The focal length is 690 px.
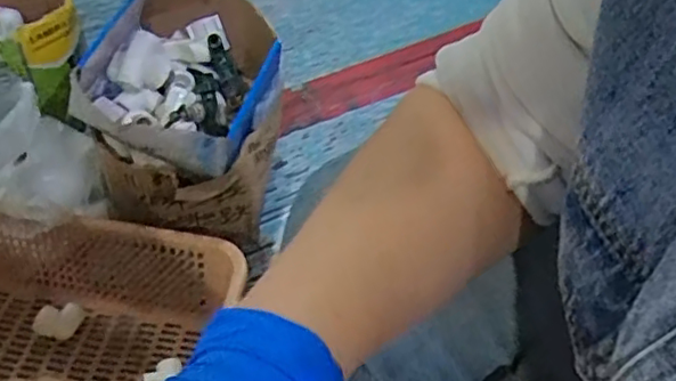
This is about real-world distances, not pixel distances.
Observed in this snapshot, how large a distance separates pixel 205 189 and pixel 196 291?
128 mm

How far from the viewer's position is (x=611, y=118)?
225 mm

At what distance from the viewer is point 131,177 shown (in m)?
0.89

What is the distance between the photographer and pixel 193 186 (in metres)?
0.86

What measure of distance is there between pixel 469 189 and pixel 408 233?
0.05 meters

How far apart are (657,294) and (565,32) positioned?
125 millimetres

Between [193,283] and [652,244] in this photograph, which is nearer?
[652,244]

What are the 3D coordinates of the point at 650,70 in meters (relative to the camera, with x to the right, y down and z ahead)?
(0.093, -0.036, 0.210)

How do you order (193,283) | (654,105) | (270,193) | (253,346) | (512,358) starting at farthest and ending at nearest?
1. (270,193)
2. (193,283)
3. (512,358)
4. (253,346)
5. (654,105)

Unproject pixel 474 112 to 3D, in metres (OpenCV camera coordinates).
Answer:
(0.066, -0.038, 0.335)

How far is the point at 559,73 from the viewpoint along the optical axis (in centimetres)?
28.8

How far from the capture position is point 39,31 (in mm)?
1013

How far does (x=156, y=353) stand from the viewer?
857 millimetres

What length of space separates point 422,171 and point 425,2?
3.881 feet

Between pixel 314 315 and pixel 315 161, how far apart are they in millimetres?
835

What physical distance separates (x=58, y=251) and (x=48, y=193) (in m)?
0.08

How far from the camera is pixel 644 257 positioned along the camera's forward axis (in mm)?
225

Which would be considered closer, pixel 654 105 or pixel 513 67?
pixel 654 105

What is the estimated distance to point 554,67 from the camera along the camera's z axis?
0.950 feet

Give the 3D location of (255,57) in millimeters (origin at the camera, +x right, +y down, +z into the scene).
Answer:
(-122, -197, 1007)

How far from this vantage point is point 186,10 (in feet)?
3.24

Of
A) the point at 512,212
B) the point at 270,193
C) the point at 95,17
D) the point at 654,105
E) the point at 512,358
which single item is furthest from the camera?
the point at 95,17

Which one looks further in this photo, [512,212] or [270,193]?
[270,193]
